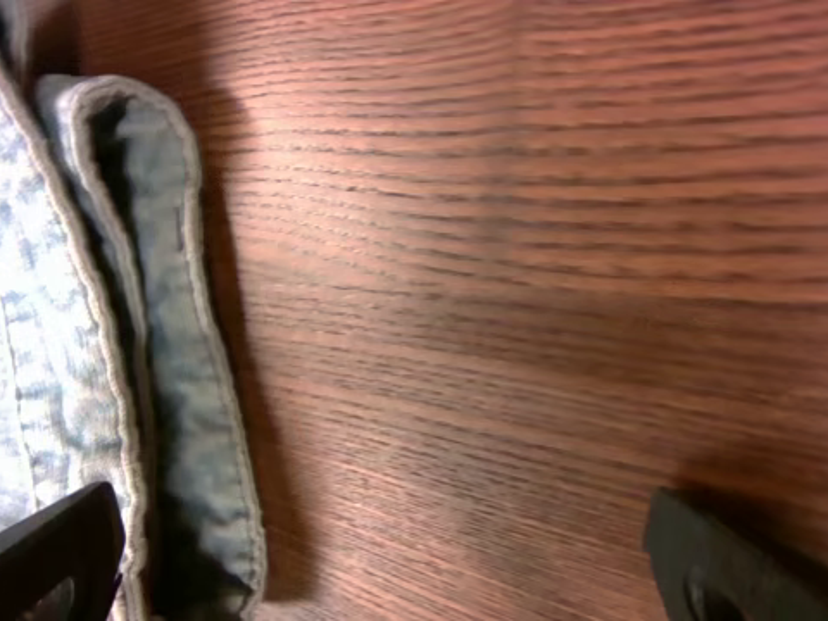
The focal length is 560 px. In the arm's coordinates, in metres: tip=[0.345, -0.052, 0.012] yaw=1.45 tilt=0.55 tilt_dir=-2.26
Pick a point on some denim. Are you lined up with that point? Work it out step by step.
Denim: pixel (40, 371)
Going straight down, the gripper lands at: (453, 460)
Offset right in the image ≈ -0.115 m
Offset up in the image ≈ 0.008 m
Image right, in the arm's axes = (cos(yaw), sin(yaw)) = (cos(1.45), sin(1.45)) = (0.121, 0.993)
Image up, in the arm's axes = (-sin(yaw), cos(yaw)) = (-0.993, 0.121)
Move = offset right × image right + offset up × image up = -0.115 × (0.121, 0.993) + 0.008 × (-0.993, 0.121) = (-0.022, -0.113) m
Target = tip + move = (0.345, -0.052) + (-0.022, -0.113) = (0.323, -0.165) m
Length of the move = √((-0.022)² + (-0.113)²) = 0.115 m
Lined up (within 0.02 m)? 0.115 ≥ 0.02, so no
